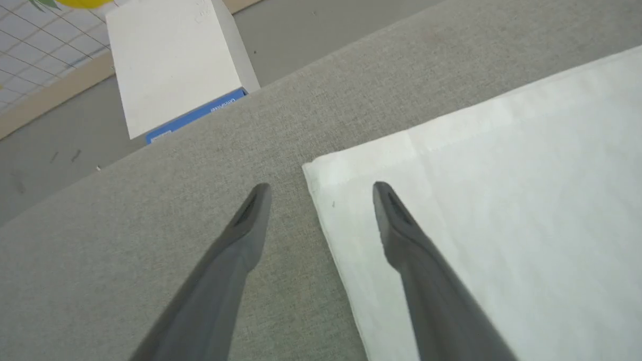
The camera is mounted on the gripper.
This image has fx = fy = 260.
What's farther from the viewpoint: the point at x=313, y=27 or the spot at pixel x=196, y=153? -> point at x=313, y=27
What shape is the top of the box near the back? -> It looks rectangular.
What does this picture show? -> It shows a robot gripper's two dark fingers over a grey fabric-like surface with a white sheet on it and a white box near the back.
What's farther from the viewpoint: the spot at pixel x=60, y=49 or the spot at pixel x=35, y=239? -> spot at pixel x=60, y=49
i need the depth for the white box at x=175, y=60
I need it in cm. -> 44.5
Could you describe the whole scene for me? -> A plain white sheet, possibly cloth or paper, lies on a grey fabric-like surface, with two dark gripper fingers reaching in from the bottom. Behind it is a white box with a blue strip along its lower edge. In the top left corner, part of a white gridded surface with a yellow and green shape can be seen.
